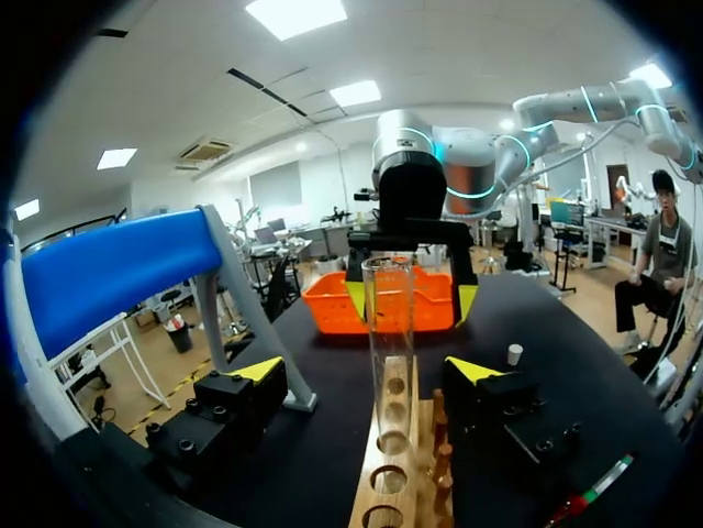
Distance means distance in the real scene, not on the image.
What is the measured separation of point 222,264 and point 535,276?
7.359ft

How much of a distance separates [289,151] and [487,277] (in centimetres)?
477.2

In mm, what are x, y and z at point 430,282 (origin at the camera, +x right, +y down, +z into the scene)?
(150, 15, 511)

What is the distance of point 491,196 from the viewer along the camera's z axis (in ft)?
1.172

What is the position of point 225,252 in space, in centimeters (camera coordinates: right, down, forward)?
(-14.4, -2.4, 21.4)

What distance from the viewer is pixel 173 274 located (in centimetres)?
15.0

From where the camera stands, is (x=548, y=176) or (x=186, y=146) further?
(x=548, y=176)

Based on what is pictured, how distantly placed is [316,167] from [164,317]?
14.797 ft

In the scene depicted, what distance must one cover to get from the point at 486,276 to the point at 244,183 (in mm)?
6619

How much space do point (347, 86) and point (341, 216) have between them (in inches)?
99.87

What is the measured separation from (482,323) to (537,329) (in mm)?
114

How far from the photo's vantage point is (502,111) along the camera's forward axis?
264.3 centimetres

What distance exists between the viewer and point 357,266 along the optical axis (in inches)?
9.16

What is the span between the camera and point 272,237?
2.232 metres

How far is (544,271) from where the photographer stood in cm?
170.8

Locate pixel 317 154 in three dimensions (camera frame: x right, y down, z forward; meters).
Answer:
(-1.051, -2.814, 4.851)

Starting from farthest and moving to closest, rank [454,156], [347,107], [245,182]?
[245,182], [347,107], [454,156]

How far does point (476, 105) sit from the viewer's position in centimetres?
266.6

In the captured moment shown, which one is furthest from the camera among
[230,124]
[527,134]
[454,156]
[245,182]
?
[245,182]

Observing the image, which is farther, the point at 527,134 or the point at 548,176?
the point at 548,176

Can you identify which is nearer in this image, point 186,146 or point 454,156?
point 454,156

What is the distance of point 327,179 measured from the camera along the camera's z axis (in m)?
5.085

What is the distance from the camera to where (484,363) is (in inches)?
11.66
